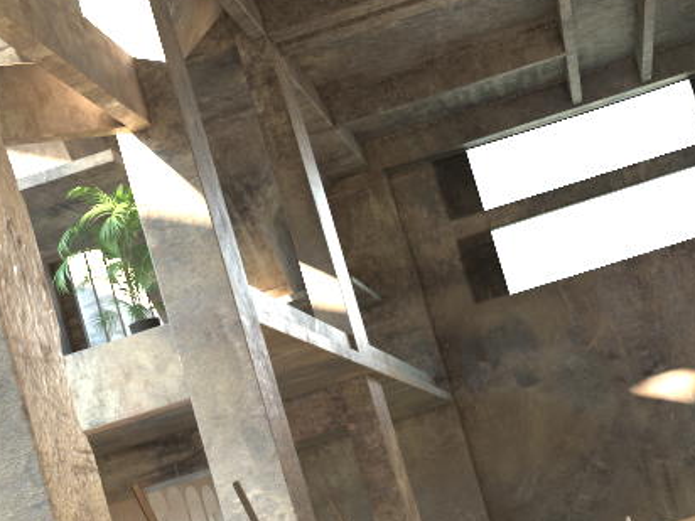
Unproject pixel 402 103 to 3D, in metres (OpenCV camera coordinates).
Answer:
(0.98, -2.74, 26.23)

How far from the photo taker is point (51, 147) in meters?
16.2

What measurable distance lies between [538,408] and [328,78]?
26.6 feet

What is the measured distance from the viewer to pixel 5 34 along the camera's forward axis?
1066 cm

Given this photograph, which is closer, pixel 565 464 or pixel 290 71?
pixel 290 71

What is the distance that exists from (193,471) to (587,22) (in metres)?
11.2

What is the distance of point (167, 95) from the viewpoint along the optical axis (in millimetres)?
13464

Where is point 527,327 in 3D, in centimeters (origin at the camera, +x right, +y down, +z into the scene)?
(358, 134, 2933)

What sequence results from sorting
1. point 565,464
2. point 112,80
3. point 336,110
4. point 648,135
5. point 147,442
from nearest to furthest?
1. point 112,80
2. point 147,442
3. point 336,110
4. point 565,464
5. point 648,135

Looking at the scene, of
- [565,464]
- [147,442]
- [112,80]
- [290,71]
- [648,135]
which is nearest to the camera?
[112,80]

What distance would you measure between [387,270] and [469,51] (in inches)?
214

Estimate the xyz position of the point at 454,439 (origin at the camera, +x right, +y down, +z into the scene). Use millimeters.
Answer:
(2108, 3519, 28961)

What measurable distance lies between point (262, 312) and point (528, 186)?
4536 centimetres

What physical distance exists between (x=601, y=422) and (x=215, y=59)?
1166 centimetres

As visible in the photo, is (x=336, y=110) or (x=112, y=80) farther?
(x=336, y=110)

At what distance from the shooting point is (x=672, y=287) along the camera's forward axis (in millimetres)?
28900

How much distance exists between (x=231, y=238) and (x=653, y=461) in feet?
55.2

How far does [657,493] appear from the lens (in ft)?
93.2

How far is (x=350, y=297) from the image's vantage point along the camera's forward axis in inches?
827

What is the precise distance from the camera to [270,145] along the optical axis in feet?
68.5

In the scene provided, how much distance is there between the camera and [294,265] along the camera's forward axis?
94.0 feet

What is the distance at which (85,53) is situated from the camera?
12.1 m
